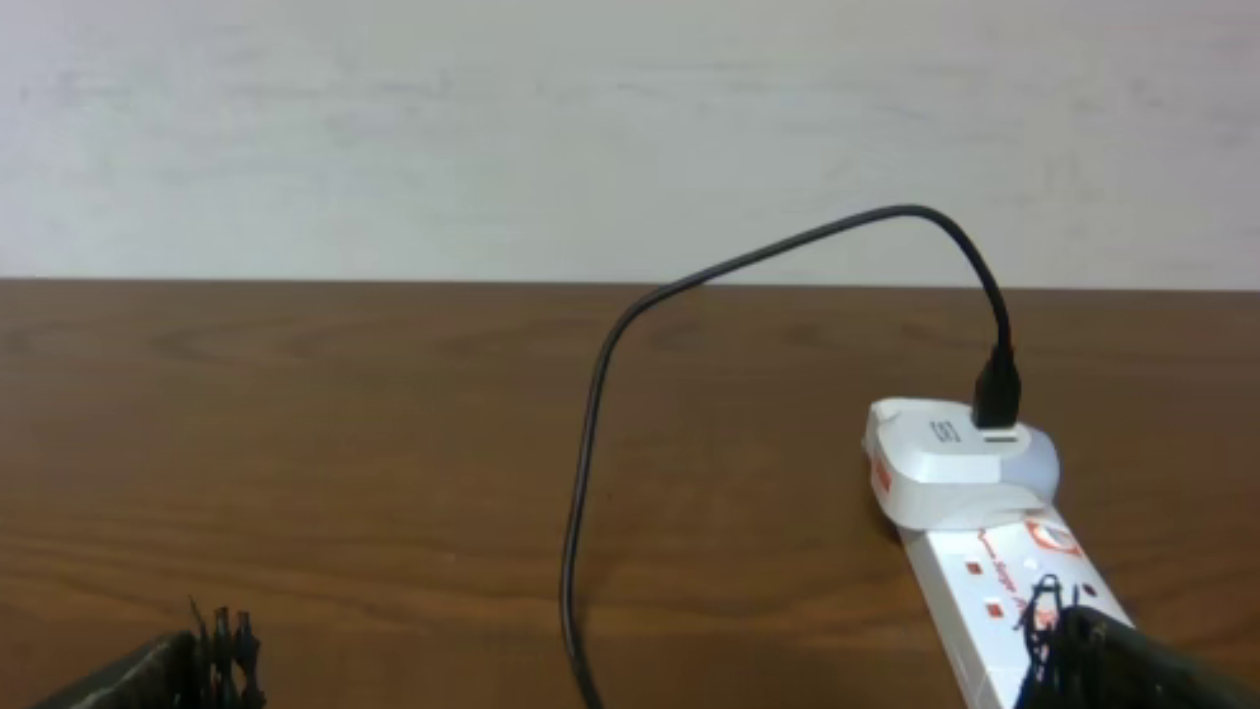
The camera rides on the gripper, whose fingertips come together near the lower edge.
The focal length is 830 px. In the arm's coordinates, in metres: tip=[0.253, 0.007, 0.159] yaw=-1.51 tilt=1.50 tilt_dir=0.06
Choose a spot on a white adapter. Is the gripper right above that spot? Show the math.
White adapter: pixel (964, 479)
Going straight down, the gripper lands: below the picture
Error right in the picture ~ 0.136 m
Error up in the picture ~ 0.203 m
Picture right, in the arm's axes = (cos(yaw), sin(yaw)) = (cos(-1.51), sin(-1.51)) = (0.061, -0.998)
Picture up, in the arm's axes = (-sin(yaw), cos(yaw)) = (0.998, 0.061)
Move = error right * picture right + error up * picture up = 0.136 * (0.061, -0.998) + 0.203 * (0.998, 0.061) = (0.211, -0.123) m
New position = tip + move = (0.253, 0.007) + (0.211, -0.123) = (0.464, -0.116) m
Length of the move = sqrt(0.211**2 + (-0.123)**2) = 0.244 m
Lined up (within 0.02 m)? 0.244 >= 0.02, so no
